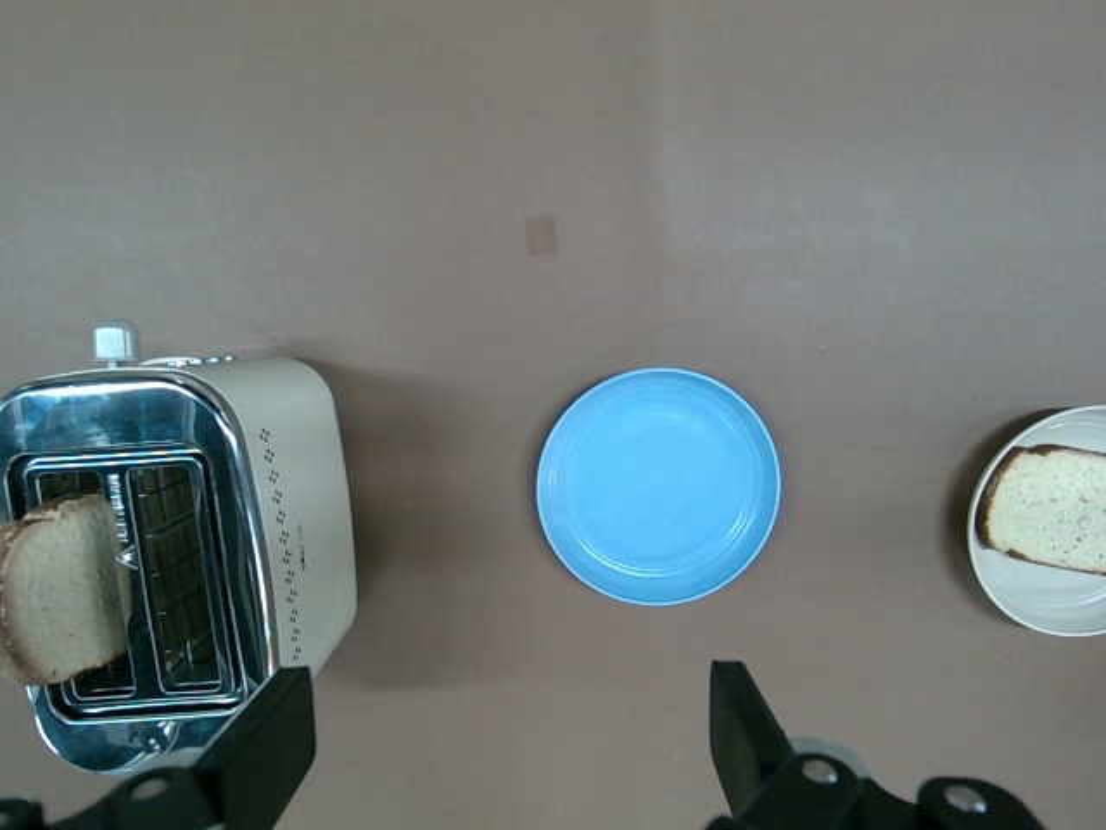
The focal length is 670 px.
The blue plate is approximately 7.9in in width.
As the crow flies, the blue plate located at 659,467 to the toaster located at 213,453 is 13.2in.
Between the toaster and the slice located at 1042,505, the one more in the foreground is the toaster.
